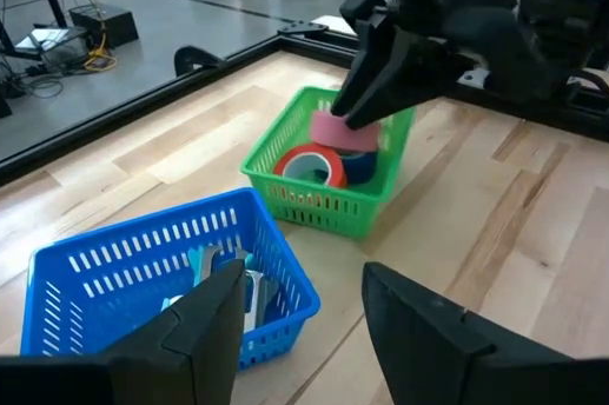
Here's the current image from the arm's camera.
Vertical offset of the pink tape roll at pixel [332, 134] w.r.t. gripper axis, tool frame. (in centimeters) Leave out the unit. Positive means down. -> -0.7
Tell me the sideways offset of the blue bin at pixel [105, 276] relative to the end effector. (in centimeters) Leave out the unit. Count right as positive. -> -12.7
Is the green basket at pixel [338, 211] less than 8.1 cm away from the gripper tips or not? Return a boolean. -> false
Could you estimate how far the pink tape roll at pixel [332, 134] is from the camera? (in centimeters) Leave out the unit. -> 31.6
Tool tip moves 11 cm along its heading. Still short of the blue bin at pixel [105, 276] afterwards? Return a boolean. -> true
